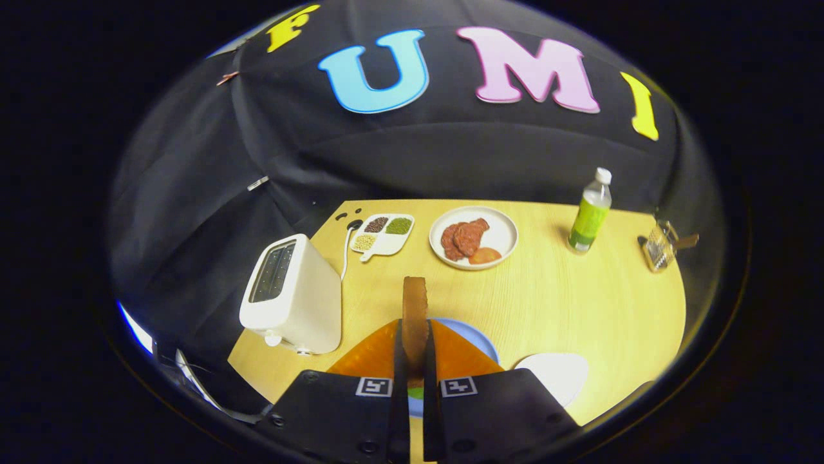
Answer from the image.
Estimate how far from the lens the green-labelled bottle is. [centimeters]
Somewhere near 26.7 cm.
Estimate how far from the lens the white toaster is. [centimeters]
Somewhere near 23.8 cm.
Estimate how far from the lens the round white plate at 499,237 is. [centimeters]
Somewhere near 45.9 cm.
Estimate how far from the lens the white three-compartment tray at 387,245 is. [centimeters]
Somewhere near 50.8 cm.
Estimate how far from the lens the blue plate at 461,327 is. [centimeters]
Somewhere near 30.4 cm.
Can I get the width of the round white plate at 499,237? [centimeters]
Just about 20.2 cm.
